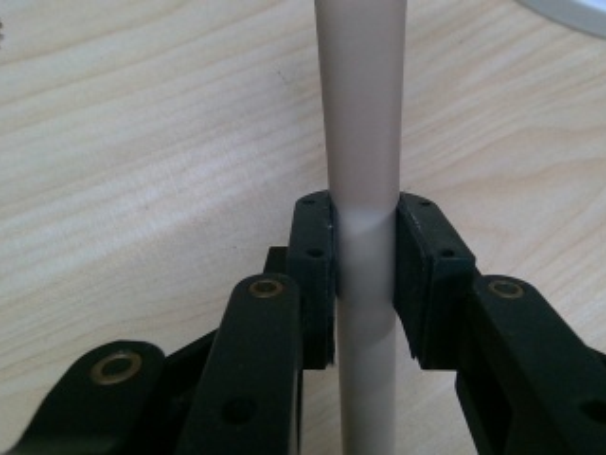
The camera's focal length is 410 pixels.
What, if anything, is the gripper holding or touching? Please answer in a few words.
A smooth, pale rod or handle.
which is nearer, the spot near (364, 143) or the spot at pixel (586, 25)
The spot near (364, 143) is the nearer one.
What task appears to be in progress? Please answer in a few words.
Grasping a long, pale object above a wooden surface.
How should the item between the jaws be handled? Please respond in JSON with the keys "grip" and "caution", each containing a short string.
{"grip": "Close the jaws evenly on opposite sides and hold firmly.", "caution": "The surface looks smooth, so guard against slipping or rotation."}
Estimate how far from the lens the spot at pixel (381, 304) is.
Approximately 10.0 cm.
